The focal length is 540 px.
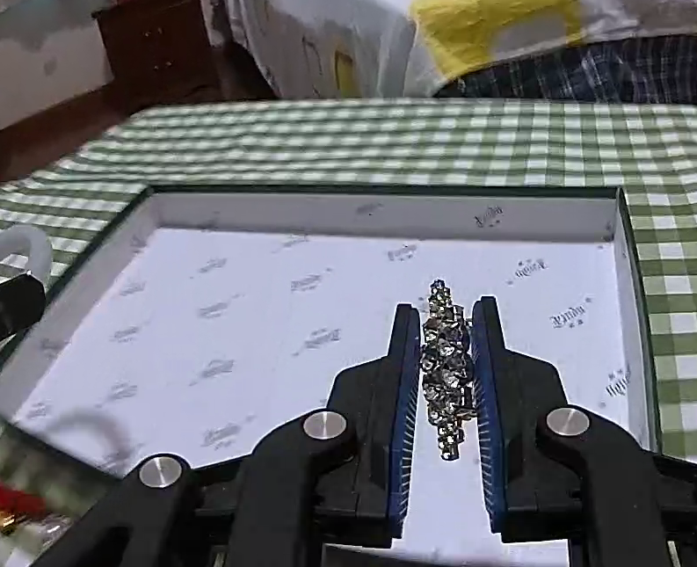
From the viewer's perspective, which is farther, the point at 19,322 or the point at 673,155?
the point at 673,155

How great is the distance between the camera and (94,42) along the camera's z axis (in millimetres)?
2172

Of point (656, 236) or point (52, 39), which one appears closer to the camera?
point (656, 236)

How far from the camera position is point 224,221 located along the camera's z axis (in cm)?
37.5

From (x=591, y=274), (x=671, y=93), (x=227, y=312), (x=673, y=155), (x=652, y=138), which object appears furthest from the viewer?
(x=671, y=93)

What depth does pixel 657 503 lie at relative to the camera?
55 millimetres

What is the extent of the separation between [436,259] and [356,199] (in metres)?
0.062

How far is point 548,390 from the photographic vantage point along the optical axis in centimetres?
8.4

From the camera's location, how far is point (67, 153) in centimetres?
195.3

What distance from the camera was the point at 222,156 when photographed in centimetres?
51.4

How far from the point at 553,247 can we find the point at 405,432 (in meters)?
0.243

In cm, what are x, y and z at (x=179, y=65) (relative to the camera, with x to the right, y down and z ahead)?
(-73.9, -87.0, 205.8)

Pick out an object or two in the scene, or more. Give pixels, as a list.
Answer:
- bangle (14, 249)

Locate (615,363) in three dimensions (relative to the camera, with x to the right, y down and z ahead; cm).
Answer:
(12.0, 4.1, 22.5)

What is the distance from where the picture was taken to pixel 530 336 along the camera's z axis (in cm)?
25.2

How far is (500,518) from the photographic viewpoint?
6.6cm

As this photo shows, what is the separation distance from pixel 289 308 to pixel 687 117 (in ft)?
1.275

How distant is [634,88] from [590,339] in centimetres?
53.1
